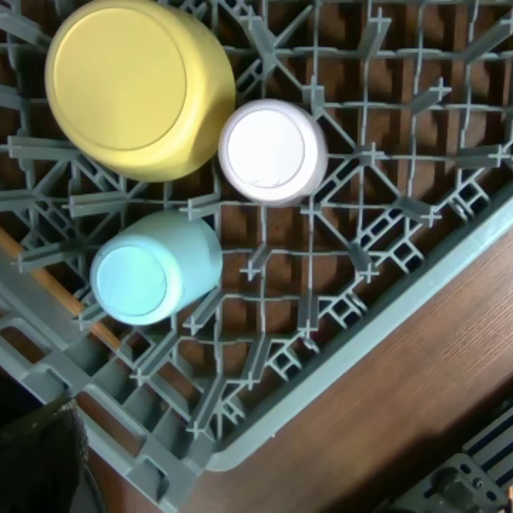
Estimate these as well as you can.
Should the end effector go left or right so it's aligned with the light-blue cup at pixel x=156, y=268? Left.
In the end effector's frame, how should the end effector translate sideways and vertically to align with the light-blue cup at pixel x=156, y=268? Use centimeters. 8.9 centimeters left; 5.1 centimeters down.
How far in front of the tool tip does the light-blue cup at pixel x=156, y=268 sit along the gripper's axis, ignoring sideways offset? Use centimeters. 17.7 centimeters.
